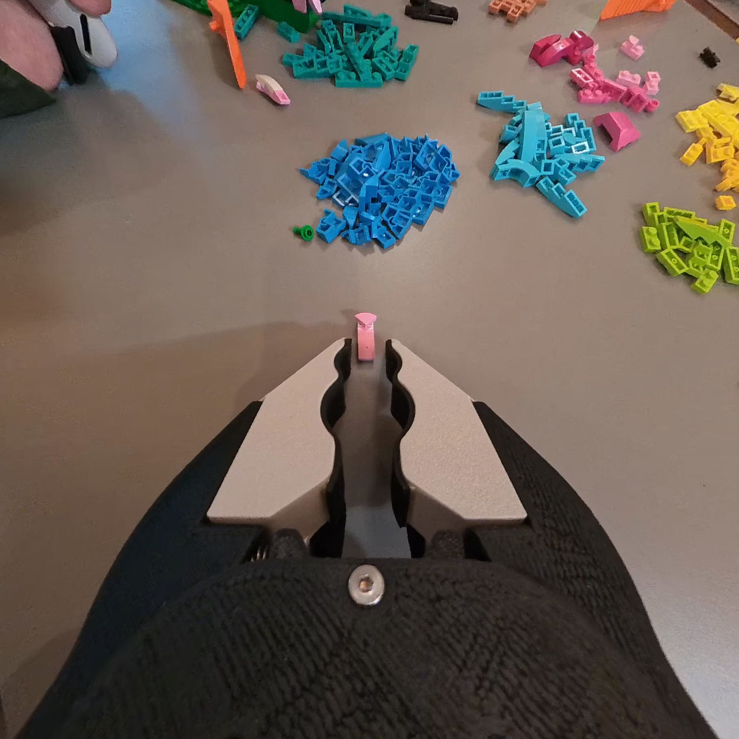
**Question:** Along the viewing direction, how far away is the spot at column 504, row 21?
**Answer:** 24.4 centimeters

**Question:** The spot at column 412, row 13 vs the spot at column 492, row 272, which is nearer the lens?
**Answer:** The spot at column 492, row 272

**Question:** closest to cam between the spot at column 250, row 27 and the spot at column 577, row 325?
**Answer:** The spot at column 577, row 325

